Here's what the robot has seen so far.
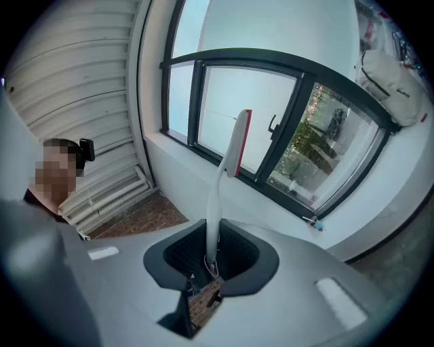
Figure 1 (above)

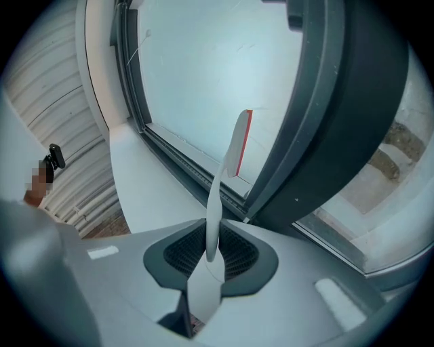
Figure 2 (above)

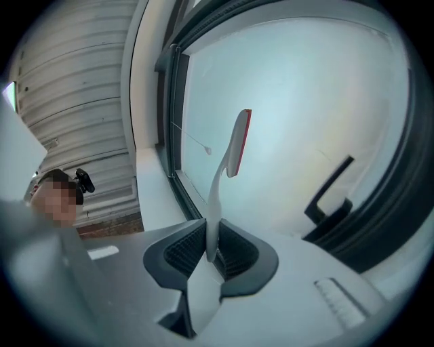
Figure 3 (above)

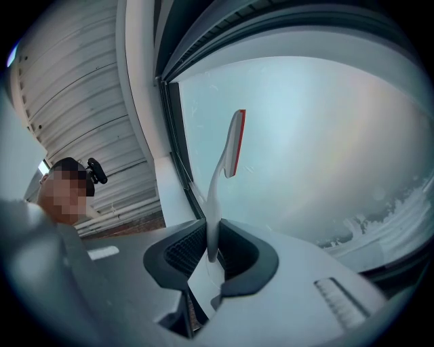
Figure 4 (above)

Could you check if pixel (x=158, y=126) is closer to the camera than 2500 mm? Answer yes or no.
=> Yes.
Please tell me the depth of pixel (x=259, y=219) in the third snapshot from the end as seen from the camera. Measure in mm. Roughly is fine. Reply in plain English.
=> It's 206 mm away.
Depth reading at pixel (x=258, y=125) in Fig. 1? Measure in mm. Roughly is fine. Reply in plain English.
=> Looks like 725 mm.
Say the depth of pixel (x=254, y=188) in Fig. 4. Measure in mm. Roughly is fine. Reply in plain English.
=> Looks like 199 mm.
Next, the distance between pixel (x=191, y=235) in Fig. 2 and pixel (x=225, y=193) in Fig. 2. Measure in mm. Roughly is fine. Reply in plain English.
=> My estimate is 193 mm.
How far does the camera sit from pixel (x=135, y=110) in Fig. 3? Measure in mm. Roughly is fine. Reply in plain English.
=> Depth: 810 mm.
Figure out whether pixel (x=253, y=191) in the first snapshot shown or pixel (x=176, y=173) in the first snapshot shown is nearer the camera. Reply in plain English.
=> Pixel (x=253, y=191) in the first snapshot shown is nearer.
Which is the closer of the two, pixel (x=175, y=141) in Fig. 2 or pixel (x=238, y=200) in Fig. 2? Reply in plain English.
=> Closer: pixel (x=238, y=200) in Fig. 2
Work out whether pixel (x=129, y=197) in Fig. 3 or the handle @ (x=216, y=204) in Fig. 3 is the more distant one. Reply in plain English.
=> Pixel (x=129, y=197) in Fig. 3 lies farther out.
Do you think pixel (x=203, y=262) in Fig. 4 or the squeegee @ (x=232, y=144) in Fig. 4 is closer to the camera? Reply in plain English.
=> The squeegee @ (x=232, y=144) in Fig. 4 is nearer the lens.
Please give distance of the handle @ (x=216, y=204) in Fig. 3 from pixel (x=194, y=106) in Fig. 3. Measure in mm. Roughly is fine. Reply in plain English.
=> Close to 479 mm.
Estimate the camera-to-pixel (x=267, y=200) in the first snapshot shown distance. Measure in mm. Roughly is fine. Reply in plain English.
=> Approximately 737 mm.
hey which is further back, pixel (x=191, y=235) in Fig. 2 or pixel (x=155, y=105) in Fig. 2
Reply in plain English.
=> That's pixel (x=155, y=105) in Fig. 2.
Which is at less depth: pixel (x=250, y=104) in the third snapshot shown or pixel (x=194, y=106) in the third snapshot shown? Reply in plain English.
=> Closer: pixel (x=250, y=104) in the third snapshot shown
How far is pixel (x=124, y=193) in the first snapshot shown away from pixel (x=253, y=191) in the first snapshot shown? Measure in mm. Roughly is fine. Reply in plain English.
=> It comes to 1887 mm.
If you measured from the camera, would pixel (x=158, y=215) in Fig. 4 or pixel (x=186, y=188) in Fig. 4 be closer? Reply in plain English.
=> Pixel (x=186, y=188) in Fig. 4, I think.
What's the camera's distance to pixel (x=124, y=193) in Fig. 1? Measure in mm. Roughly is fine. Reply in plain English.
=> Somewhere near 1341 mm.
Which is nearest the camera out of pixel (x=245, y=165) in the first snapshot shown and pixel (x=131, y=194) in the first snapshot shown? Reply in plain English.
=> Pixel (x=245, y=165) in the first snapshot shown, by the look of it.
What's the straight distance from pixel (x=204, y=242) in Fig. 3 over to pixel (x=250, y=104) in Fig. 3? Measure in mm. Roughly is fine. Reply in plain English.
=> Best guess: 286 mm.
